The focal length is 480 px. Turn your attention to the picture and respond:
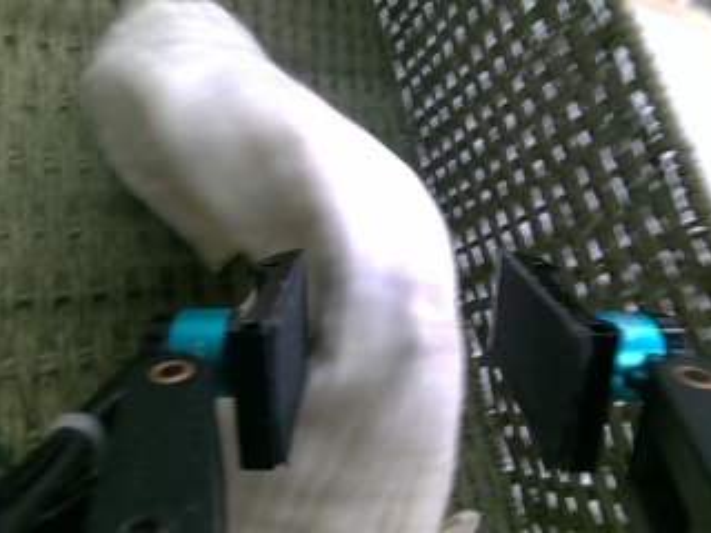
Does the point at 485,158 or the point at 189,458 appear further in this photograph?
the point at 485,158

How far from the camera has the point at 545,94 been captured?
18.4 cm

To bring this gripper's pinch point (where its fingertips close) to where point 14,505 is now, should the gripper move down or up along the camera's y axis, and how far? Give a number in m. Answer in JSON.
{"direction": "down", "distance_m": 0.017}

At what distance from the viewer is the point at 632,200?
15.8 centimetres

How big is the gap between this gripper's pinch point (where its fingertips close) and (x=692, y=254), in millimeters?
97

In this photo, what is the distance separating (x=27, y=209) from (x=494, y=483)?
208 mm

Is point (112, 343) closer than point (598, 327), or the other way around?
point (598, 327)

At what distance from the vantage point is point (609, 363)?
71mm

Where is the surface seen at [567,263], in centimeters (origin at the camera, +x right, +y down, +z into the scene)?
(7.9, -0.1, 18.0)

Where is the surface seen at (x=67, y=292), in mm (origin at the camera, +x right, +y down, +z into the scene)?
(-93, 8, 154)

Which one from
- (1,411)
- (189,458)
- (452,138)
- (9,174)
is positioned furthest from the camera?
(452,138)

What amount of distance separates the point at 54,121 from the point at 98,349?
84mm

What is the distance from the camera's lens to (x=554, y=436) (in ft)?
0.256

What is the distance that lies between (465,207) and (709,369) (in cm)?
16.1

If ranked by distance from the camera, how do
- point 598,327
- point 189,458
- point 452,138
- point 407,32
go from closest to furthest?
point 189,458, point 598,327, point 452,138, point 407,32

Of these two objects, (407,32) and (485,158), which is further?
(407,32)

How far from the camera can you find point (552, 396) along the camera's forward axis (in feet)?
0.263

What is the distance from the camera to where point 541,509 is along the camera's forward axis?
0.655 feet

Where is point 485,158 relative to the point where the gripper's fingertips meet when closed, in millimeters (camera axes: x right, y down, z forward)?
(47, -55, 98)

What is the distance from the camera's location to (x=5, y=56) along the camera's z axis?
0.170 meters

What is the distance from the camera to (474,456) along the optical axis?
0.683 ft

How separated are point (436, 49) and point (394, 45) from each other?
38 millimetres

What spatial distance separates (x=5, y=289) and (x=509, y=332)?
5.79 inches

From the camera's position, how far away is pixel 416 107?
0.249 metres

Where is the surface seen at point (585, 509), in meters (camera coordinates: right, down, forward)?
(0.087, 0.092, 0.182)

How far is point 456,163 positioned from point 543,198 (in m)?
0.052

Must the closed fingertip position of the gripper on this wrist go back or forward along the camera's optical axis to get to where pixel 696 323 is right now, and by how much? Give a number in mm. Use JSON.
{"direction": "forward", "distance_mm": 31}
